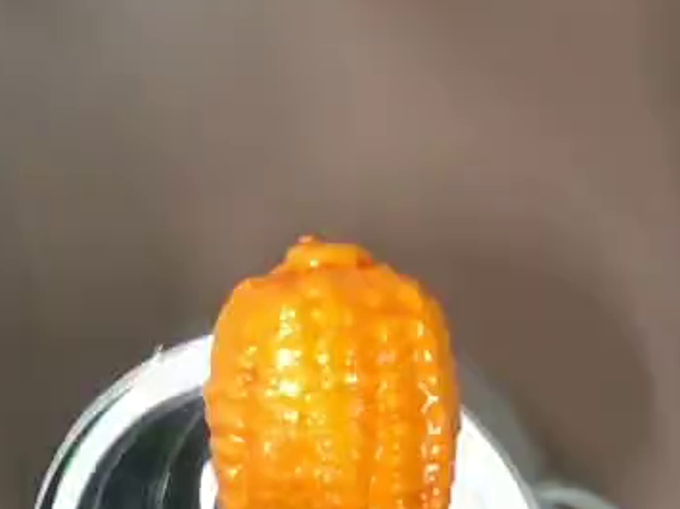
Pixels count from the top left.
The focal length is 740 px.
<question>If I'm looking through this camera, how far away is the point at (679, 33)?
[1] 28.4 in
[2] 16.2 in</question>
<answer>2</answer>
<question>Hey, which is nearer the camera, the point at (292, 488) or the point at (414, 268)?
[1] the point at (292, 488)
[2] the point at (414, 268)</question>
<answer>1</answer>
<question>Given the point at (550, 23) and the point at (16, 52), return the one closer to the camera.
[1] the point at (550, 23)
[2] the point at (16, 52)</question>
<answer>1</answer>
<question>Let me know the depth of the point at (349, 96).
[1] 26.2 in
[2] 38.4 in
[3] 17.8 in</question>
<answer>3</answer>
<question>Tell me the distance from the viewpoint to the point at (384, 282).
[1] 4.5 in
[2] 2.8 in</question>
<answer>1</answer>
